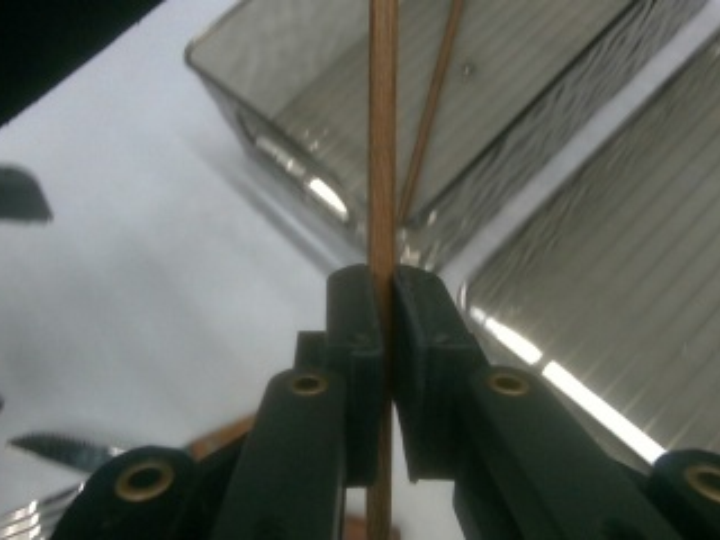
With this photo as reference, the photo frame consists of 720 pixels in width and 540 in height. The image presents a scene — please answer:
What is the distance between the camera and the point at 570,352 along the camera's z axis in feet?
0.75

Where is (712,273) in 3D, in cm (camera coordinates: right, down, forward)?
(16.3, 0.2, 23.3)

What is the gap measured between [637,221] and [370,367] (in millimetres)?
224

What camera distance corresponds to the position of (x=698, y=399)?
214 mm

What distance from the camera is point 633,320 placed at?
230mm

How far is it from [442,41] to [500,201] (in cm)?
12.4

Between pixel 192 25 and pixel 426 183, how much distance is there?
226 millimetres

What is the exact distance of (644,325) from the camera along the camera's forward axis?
0.23m

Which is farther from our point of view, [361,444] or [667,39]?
[667,39]

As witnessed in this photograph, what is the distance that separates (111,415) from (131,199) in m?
0.13

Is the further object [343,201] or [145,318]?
[145,318]

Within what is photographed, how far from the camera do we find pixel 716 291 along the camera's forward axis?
0.23 m

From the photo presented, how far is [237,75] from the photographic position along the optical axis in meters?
0.27

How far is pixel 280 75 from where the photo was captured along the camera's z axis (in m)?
0.29

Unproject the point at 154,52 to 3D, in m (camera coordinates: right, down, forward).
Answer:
(-0.152, -0.161, 0.353)

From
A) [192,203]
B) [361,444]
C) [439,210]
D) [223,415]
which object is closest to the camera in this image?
[361,444]

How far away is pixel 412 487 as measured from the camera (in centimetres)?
21.9
